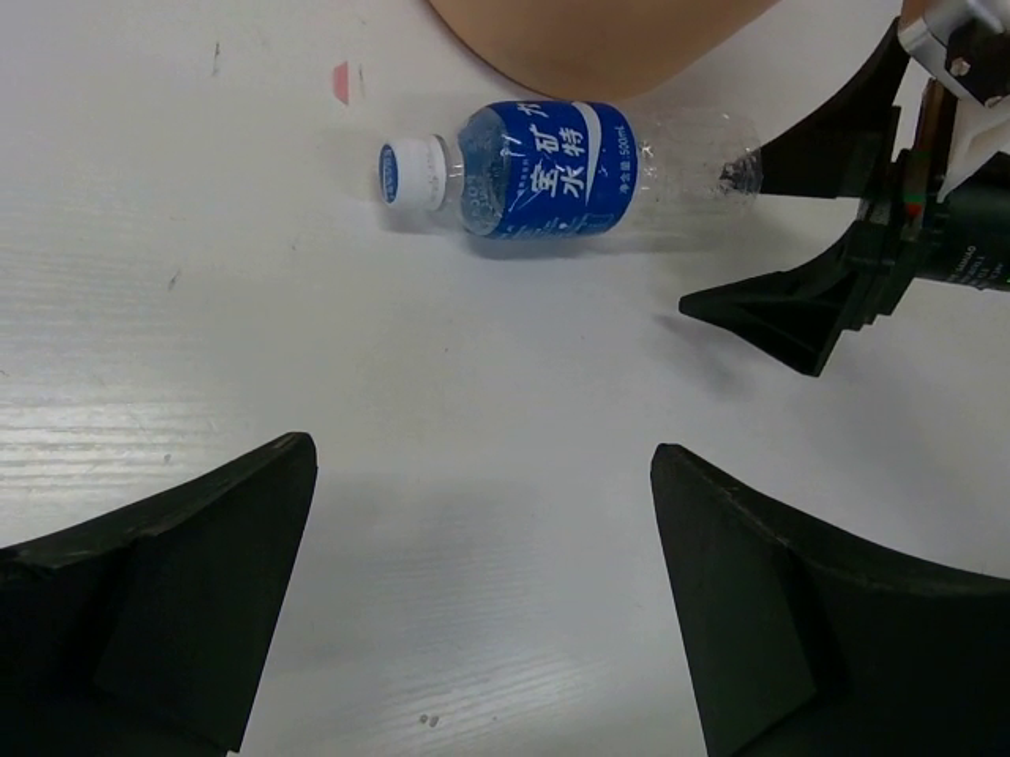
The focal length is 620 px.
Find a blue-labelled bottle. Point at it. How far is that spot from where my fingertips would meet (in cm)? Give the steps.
Where the fingertips would meet: at (479, 453), depth ≈ 14.9 cm
Blue-labelled bottle: at (548, 166), depth ≈ 26.0 cm
Ahead = object depth − fingertip depth = 26.0 − 14.9 = 11.1 cm
Right of the fingertips ≈ 2.4 cm
Down from the fingertips ≈ -10.8 cm
Distance = √(ahead² + right² + down²) = √(11.1² + 2.4² + (-10.8)²) = 15.7 cm
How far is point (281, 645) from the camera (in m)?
0.239
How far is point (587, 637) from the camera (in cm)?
30.7
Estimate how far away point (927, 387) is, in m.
0.504
